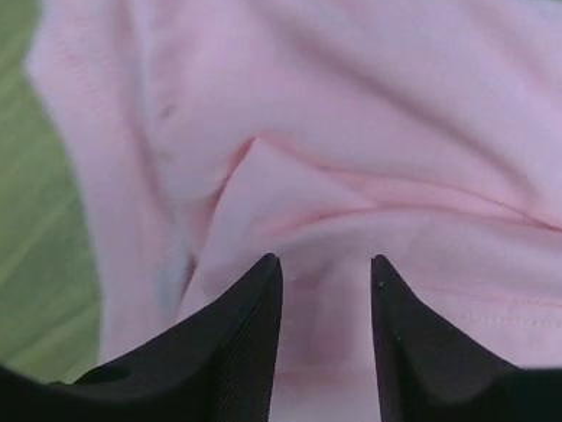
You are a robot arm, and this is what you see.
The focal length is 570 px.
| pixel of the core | Not in the image |
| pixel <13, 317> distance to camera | 18.8 centimeters |
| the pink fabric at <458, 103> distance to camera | 16.4 centimeters |
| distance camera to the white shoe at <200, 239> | Not in frame |
